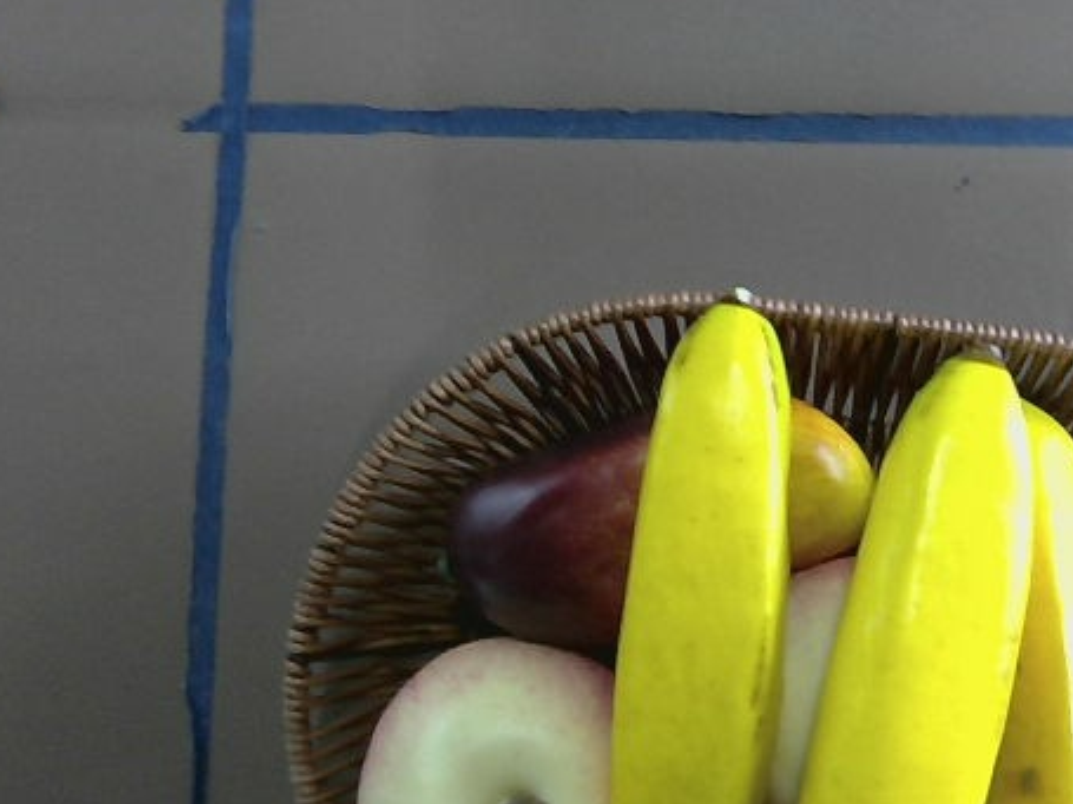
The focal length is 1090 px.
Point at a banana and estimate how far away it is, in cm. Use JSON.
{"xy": [711, 564], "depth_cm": 25.5}
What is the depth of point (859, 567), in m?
0.26
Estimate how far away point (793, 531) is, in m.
0.30
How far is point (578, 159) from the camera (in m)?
0.36
